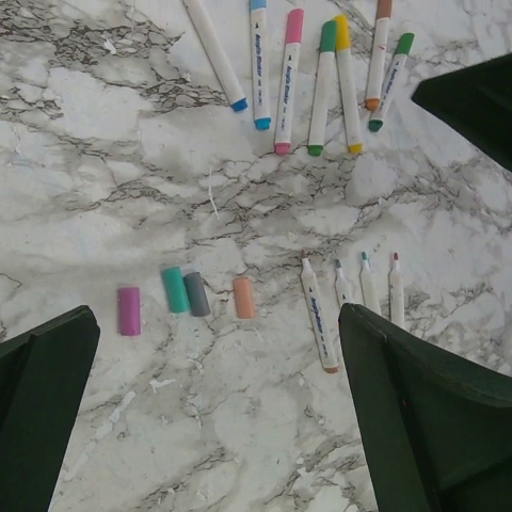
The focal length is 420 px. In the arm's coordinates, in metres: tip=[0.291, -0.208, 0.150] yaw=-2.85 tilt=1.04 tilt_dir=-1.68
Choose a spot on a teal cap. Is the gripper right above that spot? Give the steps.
Teal cap: at (330, 32)
Where the gripper would land: (103, 298)
Offset right in the picture ≈ 0.191 m
Offset up in the picture ≈ 0.228 m
Picture right, in the arm's axes = (cos(yaw), sin(yaw)) = (cos(-2.85), sin(-2.85)) = (-0.958, -0.287)
Picture up, in the arm's axes = (-sin(yaw), cos(yaw)) = (0.287, -0.958)
Move = offset right × picture right + offset up × picture up = 0.191 × (-0.958, -0.287) + 0.228 × (0.287, -0.958) = (-0.118, -0.273) m
Goal = tip + move = (0.291, -0.208) + (-0.118, -0.273) = (0.173, -0.481) m
Length of the move = √((-0.118)² + (-0.273)²) = 0.297 m
Lined up (within 0.02 m)? 0.297 ≥ 0.02, so no
